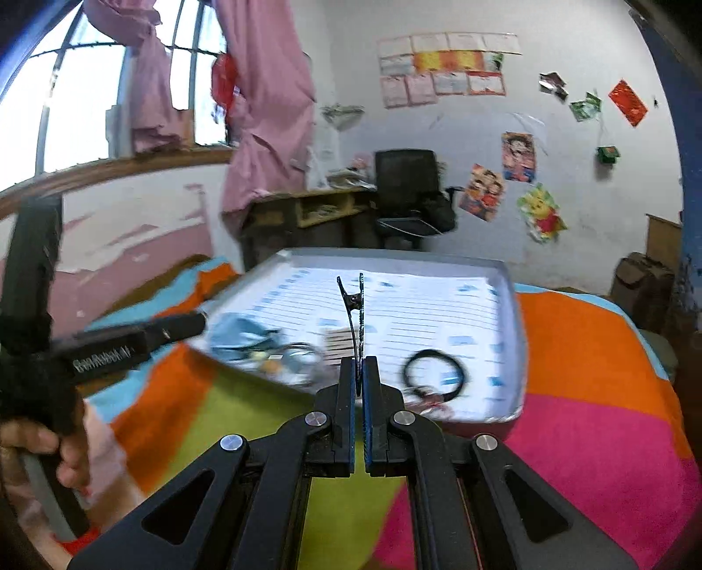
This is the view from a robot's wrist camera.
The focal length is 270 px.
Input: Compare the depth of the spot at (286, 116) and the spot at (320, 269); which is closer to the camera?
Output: the spot at (320, 269)
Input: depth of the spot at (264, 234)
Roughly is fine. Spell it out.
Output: one thousand one hundred seventy-two millimetres
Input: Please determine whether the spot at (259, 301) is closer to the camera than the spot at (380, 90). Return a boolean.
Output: true
